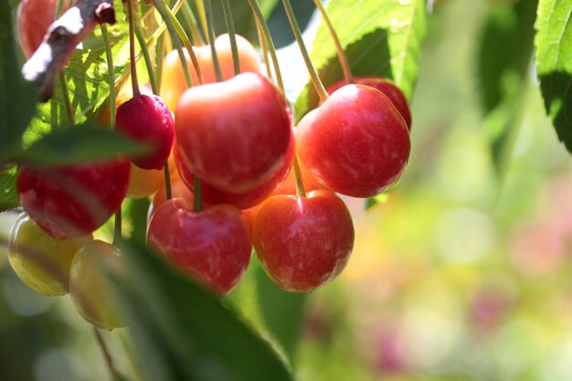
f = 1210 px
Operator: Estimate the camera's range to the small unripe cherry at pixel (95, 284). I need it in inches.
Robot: 9.3 in
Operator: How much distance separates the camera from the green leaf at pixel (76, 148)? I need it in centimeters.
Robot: 18.3 cm
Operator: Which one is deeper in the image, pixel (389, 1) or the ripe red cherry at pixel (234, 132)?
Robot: Pixel (389, 1)
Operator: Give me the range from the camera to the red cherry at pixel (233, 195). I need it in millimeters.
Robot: 237 mm
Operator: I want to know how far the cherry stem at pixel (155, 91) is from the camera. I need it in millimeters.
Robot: 241 mm
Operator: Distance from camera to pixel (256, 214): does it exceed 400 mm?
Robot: No
